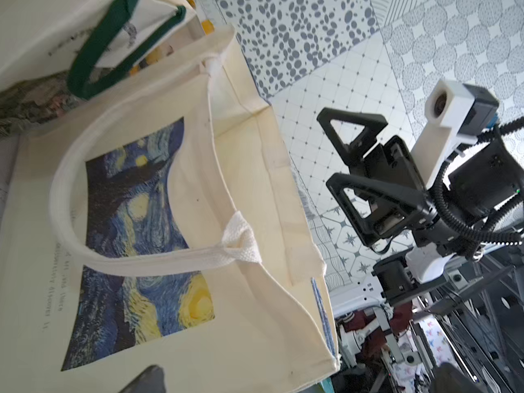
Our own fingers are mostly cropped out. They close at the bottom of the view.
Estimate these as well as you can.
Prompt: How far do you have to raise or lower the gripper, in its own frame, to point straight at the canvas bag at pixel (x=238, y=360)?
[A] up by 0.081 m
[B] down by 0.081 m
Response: [B] down by 0.081 m

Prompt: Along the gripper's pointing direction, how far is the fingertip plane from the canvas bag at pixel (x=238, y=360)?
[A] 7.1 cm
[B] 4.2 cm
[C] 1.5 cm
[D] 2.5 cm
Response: [A] 7.1 cm

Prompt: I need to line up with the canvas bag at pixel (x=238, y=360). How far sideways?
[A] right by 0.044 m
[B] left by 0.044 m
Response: [B] left by 0.044 m

